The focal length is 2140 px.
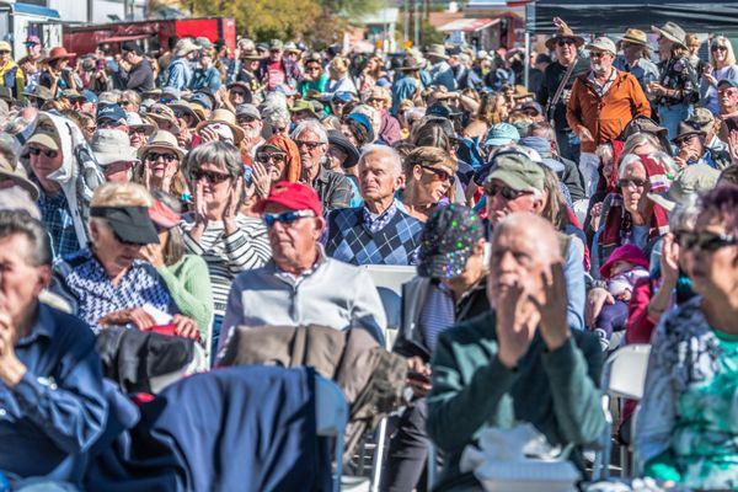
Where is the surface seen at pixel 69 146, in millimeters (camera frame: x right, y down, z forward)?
(-1664, -550, 11900)

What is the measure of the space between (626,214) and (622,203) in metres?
0.08

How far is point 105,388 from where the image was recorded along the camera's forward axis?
6.83 m

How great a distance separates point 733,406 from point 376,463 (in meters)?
2.49

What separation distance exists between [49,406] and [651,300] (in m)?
2.82

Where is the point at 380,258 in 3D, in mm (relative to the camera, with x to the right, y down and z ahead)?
(61, 68, 11252)

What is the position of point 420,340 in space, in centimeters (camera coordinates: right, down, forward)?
(19, 36, 816)

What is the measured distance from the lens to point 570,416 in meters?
6.07

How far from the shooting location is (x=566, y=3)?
27.8 metres

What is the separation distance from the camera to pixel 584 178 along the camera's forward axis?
63.6 ft

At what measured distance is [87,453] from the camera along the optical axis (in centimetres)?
678

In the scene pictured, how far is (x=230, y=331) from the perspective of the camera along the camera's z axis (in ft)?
26.7

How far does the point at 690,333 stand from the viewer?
20.9 ft

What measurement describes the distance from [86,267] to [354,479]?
59.2 inches

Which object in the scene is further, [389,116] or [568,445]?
[389,116]

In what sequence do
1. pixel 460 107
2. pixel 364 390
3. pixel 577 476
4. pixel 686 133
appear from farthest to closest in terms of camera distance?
1. pixel 460 107
2. pixel 686 133
3. pixel 364 390
4. pixel 577 476

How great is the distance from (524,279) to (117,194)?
301 centimetres

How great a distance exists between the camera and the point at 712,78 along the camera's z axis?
24.7 meters

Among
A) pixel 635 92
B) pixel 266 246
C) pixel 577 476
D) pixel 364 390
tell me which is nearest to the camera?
pixel 577 476

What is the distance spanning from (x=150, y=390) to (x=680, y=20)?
20539mm

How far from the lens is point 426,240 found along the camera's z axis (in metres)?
7.97

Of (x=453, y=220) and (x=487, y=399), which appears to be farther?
(x=453, y=220)

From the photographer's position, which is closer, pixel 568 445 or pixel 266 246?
pixel 568 445
